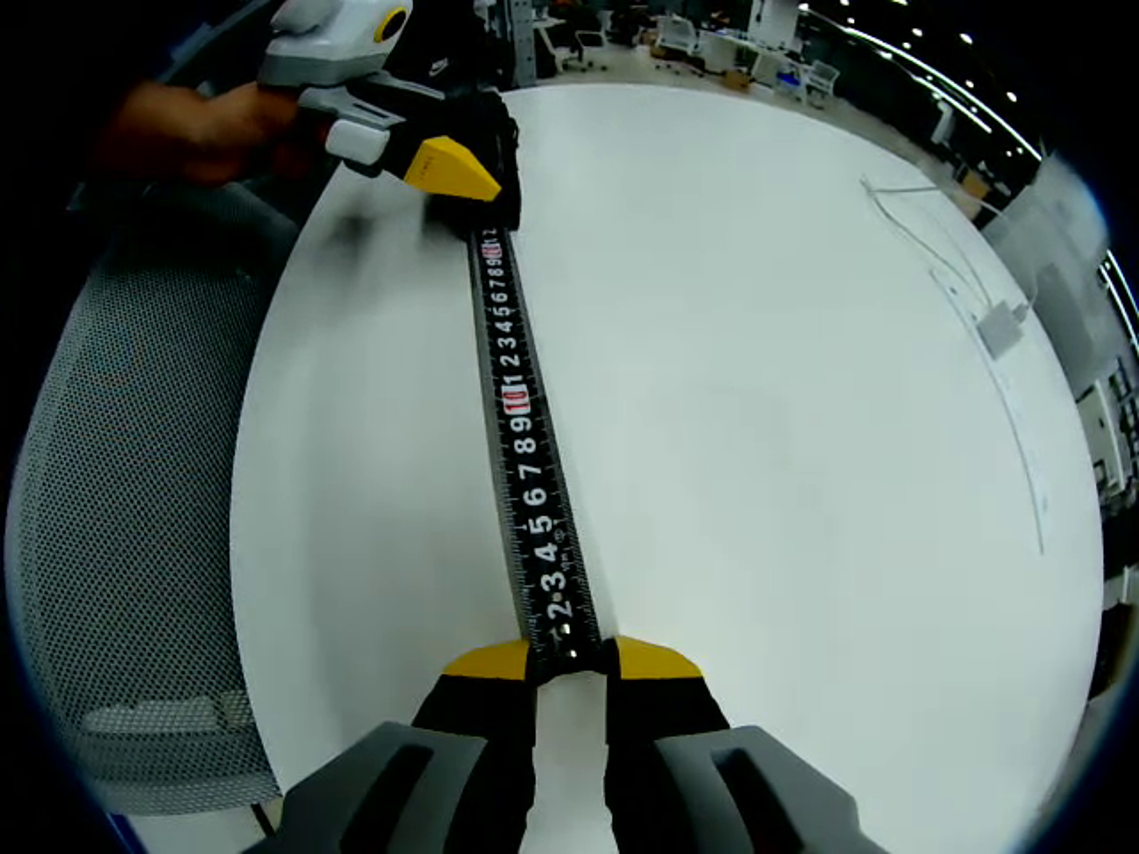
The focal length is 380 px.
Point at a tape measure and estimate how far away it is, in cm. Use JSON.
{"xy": [540, 534], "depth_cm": 11.7}
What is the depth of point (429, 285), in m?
0.184
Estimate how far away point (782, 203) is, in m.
0.220
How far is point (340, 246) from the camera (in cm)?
20.6
